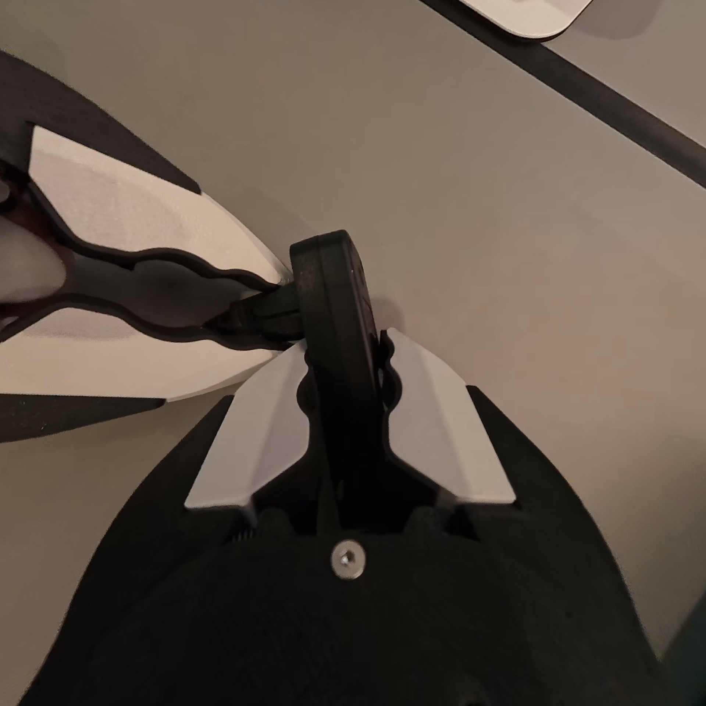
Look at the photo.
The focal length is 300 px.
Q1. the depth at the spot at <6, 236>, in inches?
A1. 3.4 in

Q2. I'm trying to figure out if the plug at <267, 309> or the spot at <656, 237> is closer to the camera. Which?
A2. The plug at <267, 309>

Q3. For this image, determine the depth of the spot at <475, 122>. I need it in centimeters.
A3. 17.9 cm

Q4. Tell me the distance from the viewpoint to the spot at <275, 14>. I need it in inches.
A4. 7.5 in

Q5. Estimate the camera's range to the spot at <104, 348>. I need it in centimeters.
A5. 9.0 cm

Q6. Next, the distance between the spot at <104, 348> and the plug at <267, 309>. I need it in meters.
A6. 0.056 m

